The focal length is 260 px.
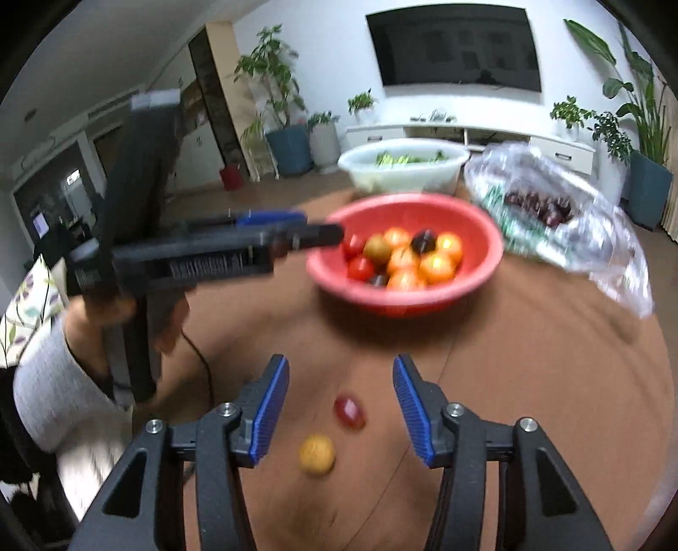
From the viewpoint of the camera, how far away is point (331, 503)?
132 millimetres

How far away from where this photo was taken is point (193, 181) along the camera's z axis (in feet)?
11.44

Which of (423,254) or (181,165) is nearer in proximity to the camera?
(423,254)

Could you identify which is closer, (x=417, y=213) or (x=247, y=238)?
(x=247, y=238)

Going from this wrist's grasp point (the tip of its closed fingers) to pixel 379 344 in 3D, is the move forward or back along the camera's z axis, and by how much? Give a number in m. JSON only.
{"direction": "forward", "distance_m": 0.097}

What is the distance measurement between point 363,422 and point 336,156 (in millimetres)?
2512

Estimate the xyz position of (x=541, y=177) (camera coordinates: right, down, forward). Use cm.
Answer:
(29.7, -17.3, 26.9)

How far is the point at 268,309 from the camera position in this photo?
0.29 metres

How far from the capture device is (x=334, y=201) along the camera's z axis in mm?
495

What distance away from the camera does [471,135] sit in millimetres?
1574

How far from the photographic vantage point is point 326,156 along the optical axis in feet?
7.27

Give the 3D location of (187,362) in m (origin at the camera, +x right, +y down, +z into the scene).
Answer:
(-0.176, 0.078, 0.255)

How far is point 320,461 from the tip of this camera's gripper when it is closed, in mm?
73

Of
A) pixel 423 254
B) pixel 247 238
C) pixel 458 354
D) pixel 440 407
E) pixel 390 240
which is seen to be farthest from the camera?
pixel 390 240

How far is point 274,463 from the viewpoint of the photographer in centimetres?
16.0

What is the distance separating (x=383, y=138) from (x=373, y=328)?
2.11m

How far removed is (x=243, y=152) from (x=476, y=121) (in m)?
2.52

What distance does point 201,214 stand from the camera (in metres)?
2.43

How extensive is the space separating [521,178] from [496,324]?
240 millimetres

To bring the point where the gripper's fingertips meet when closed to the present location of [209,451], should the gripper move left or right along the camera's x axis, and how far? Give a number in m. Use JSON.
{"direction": "left", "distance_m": 0.037}

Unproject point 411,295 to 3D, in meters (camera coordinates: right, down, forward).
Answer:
(0.050, 0.000, 0.178)

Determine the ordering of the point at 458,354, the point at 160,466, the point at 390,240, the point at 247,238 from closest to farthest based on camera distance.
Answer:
the point at 160,466
the point at 247,238
the point at 458,354
the point at 390,240

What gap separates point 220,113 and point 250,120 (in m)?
0.47

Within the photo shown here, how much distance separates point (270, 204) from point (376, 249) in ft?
6.51

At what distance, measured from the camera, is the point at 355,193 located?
50.3 cm

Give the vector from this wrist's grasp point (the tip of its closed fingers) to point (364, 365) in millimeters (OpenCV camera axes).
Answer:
(19, 23, 83)

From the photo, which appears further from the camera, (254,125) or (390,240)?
(254,125)
